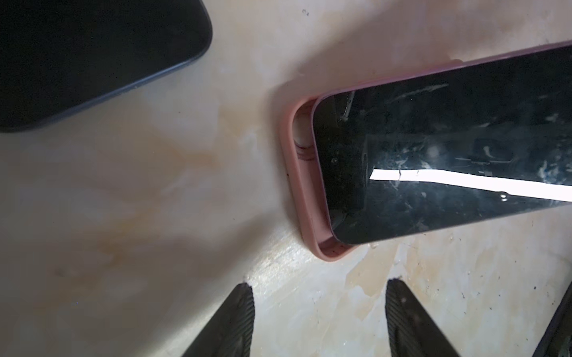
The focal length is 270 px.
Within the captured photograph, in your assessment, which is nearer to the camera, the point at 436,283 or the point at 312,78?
the point at 312,78

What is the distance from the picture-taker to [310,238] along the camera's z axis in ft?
0.425

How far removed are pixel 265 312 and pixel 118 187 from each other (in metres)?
0.078

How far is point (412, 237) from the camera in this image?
171 millimetres

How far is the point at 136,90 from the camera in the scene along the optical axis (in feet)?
0.315

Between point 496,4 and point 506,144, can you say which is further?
point 496,4

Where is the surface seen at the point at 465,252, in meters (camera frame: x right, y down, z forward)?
(0.143, 0.054, 0.202)

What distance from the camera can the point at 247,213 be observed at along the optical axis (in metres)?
0.119

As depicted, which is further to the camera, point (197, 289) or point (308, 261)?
point (308, 261)

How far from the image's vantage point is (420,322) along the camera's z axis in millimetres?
73

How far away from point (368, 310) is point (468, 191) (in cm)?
8.6

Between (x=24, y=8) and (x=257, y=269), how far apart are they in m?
0.110

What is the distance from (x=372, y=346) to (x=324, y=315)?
0.147ft

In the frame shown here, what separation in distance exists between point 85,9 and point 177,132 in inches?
1.65

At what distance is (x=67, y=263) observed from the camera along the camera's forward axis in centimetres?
9.6

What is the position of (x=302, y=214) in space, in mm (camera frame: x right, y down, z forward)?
(9, 15, 128)

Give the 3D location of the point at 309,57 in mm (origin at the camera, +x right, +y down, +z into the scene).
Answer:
(12, -55, 123)

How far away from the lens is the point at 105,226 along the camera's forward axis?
98mm

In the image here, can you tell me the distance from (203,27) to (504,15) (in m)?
0.260

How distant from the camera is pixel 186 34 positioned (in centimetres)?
9.4

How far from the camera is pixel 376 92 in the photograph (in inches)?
4.07
